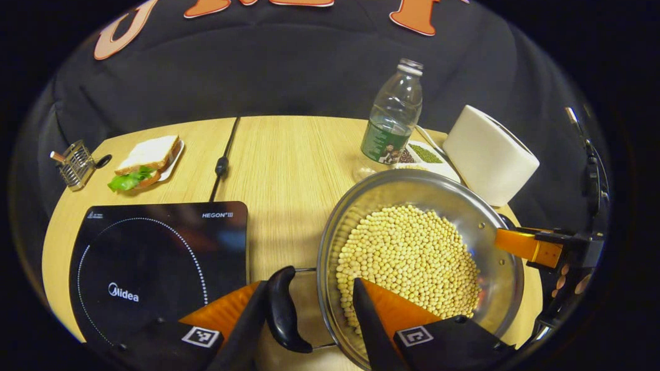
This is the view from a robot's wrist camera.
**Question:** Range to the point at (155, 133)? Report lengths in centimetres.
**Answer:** Around 33.6 centimetres.

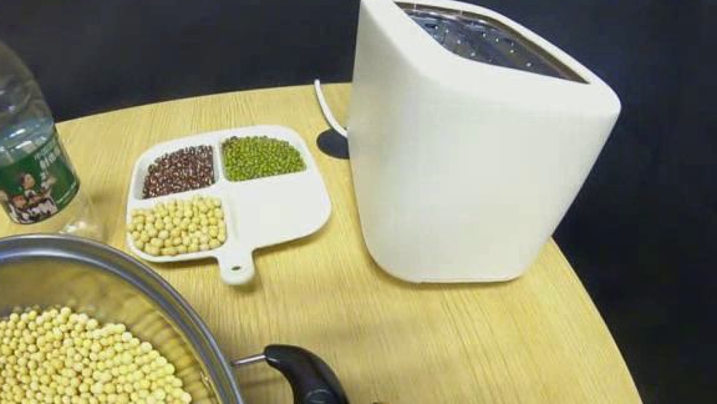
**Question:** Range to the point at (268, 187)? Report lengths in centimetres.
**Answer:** Around 32.2 centimetres.

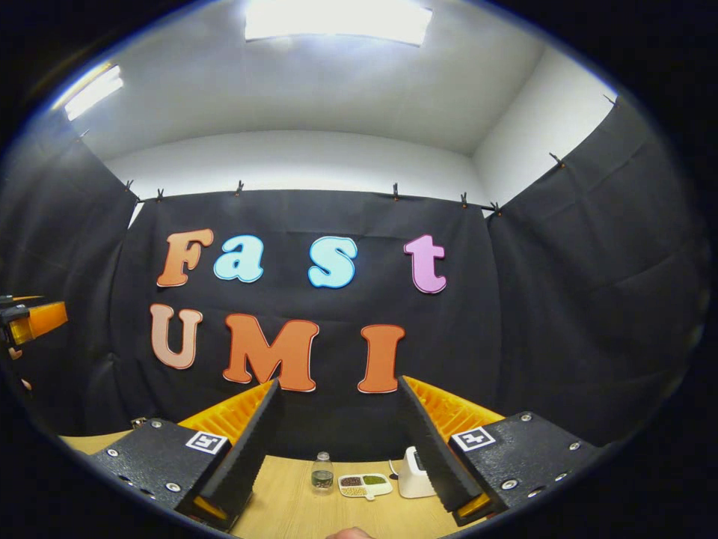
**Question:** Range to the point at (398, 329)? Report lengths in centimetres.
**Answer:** Around 78.0 centimetres.

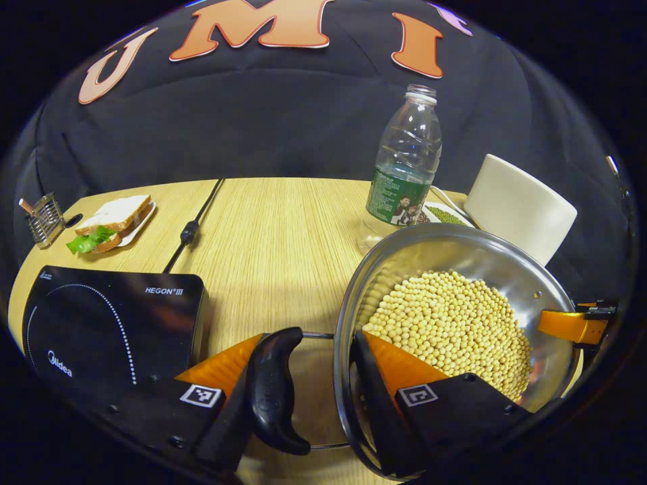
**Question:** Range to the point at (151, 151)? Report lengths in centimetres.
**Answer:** Around 31.2 centimetres.

